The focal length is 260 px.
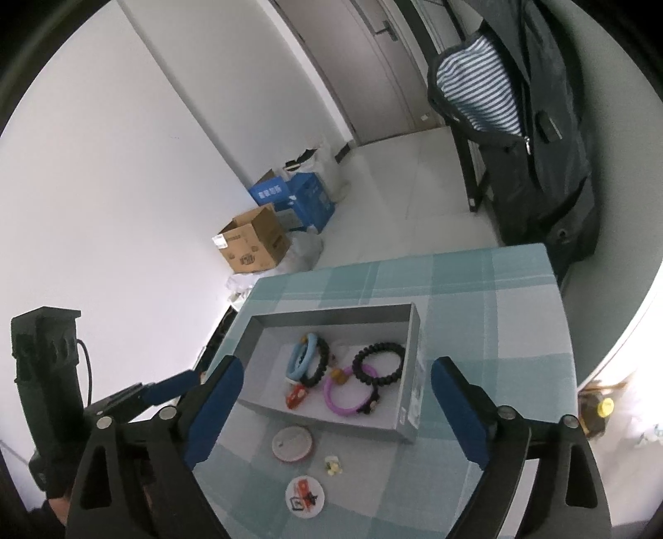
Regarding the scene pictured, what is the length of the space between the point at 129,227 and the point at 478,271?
1.12 meters

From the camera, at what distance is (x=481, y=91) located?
195mm

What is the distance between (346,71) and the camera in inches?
64.67

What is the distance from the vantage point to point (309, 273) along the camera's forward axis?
1.279ft

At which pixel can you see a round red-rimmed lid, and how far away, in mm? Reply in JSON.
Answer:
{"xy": [291, 444], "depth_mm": 204}

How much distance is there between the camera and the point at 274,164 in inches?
56.77

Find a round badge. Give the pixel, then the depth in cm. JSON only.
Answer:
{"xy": [305, 496], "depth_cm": 16.3}

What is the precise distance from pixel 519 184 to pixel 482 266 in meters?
0.14

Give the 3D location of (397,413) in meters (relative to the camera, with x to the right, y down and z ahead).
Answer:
(0.035, 0.074, 0.135)

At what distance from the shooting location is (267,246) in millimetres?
987

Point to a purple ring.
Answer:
[344,396]

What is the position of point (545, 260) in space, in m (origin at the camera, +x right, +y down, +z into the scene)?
(0.223, -0.029, 0.208)

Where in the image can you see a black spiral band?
(378,363)

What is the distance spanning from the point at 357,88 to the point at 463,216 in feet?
5.64

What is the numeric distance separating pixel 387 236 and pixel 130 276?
108.9cm

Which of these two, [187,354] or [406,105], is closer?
[187,354]

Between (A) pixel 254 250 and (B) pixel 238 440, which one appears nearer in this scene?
(B) pixel 238 440

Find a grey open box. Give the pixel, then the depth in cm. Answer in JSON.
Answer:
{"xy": [408, 397], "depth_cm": 15.5}

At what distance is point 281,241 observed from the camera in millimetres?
1071

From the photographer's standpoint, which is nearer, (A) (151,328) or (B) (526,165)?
(B) (526,165)

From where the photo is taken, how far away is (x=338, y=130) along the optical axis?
210.0cm

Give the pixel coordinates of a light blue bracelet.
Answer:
[299,357]

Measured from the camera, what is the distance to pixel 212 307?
1076mm
